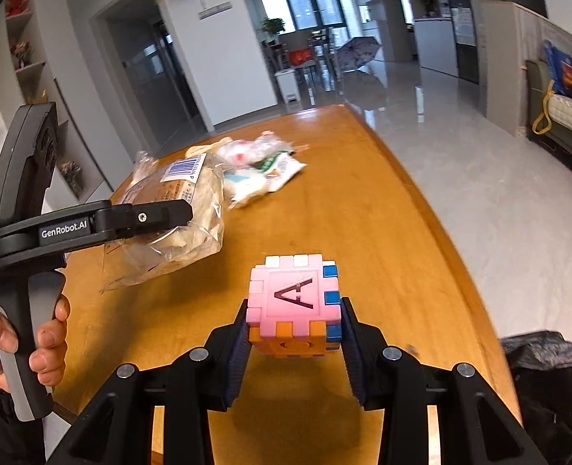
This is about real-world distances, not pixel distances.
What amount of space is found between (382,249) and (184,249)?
0.566 feet

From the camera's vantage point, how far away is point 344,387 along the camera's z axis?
146 mm

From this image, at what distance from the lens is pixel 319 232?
0.872ft

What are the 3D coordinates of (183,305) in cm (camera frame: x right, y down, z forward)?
(-10.7, 7.4, 24.0)

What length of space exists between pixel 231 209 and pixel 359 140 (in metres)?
0.250

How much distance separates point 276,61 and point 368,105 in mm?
1698

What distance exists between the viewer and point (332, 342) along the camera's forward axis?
98 millimetres

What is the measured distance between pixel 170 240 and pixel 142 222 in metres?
0.026

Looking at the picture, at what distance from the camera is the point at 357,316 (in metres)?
0.185

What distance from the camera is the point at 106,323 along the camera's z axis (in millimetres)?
248

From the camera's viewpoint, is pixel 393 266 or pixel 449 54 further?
pixel 449 54

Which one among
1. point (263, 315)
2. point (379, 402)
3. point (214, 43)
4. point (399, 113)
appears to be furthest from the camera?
point (214, 43)

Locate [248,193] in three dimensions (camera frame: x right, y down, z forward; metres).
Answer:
(-0.052, -0.054, 0.345)

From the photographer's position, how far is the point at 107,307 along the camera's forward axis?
271 millimetres

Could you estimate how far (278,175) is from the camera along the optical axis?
0.370 m

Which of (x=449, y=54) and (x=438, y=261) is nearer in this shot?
(x=438, y=261)

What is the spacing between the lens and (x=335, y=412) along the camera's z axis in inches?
5.29
